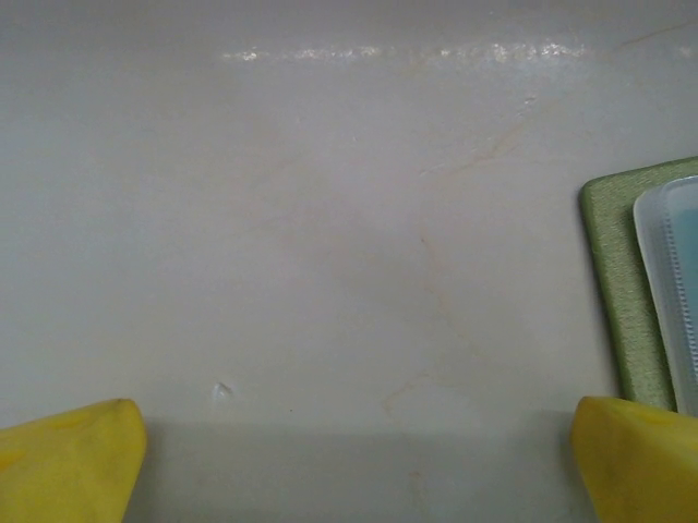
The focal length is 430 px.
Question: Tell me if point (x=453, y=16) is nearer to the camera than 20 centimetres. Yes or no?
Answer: yes

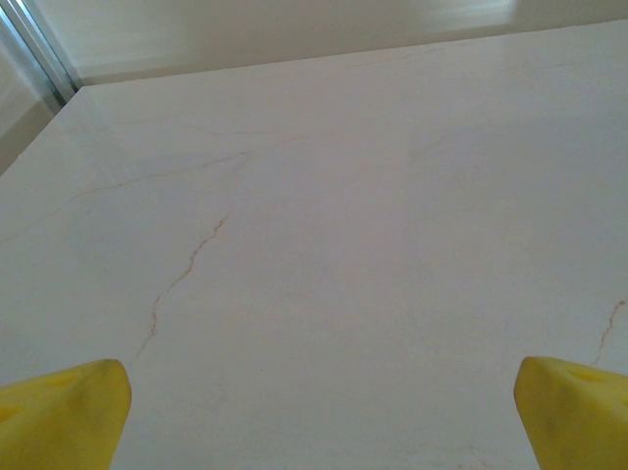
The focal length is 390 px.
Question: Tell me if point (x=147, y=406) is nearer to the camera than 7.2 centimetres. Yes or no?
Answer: no

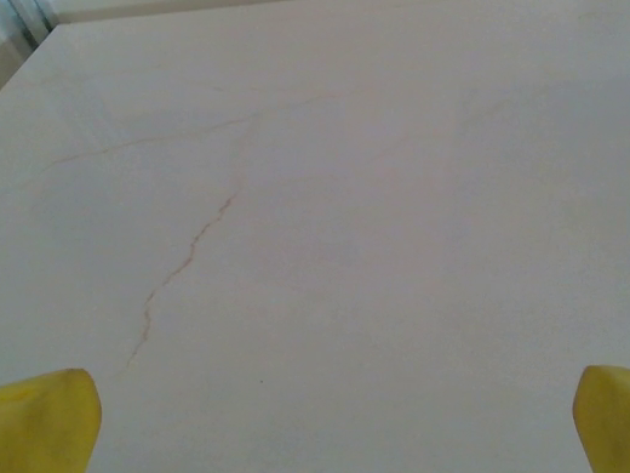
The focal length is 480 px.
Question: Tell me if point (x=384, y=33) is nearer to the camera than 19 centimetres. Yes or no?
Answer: no

